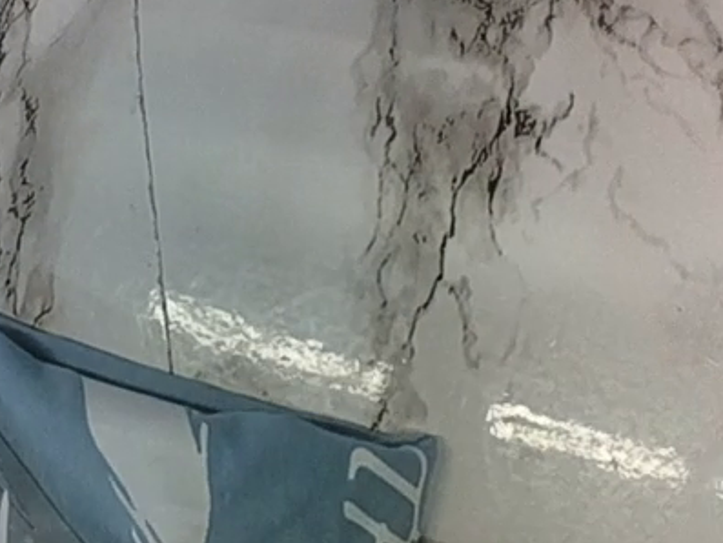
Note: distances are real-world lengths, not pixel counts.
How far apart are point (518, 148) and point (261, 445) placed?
0.226 ft

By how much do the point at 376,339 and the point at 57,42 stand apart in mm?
103

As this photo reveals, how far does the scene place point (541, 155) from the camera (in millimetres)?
109

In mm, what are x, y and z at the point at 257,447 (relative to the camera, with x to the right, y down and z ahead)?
(-15, 25, 86)

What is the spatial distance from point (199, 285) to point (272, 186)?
0.076 feet

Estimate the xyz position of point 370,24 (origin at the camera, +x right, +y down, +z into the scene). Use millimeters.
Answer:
(2, -50, 118)

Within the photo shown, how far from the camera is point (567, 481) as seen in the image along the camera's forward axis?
9.8 centimetres

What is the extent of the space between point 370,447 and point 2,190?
0.100 metres

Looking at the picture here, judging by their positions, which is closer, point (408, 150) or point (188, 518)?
point (188, 518)

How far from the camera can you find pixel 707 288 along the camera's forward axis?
0.101 meters

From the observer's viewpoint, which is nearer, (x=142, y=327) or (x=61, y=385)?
(x=61, y=385)

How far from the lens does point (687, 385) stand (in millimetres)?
99

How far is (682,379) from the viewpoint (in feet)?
0.324

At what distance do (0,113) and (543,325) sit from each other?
0.129 meters

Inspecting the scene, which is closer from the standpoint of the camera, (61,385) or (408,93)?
(61,385)

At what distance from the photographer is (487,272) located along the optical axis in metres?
0.107

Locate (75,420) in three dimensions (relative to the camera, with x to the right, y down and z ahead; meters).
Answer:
(-0.045, 0.024, 0.088)

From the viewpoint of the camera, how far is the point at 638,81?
0.110 m

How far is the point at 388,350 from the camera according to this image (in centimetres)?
10.6

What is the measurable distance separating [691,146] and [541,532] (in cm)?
7.6

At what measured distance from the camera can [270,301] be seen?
4.34 inches
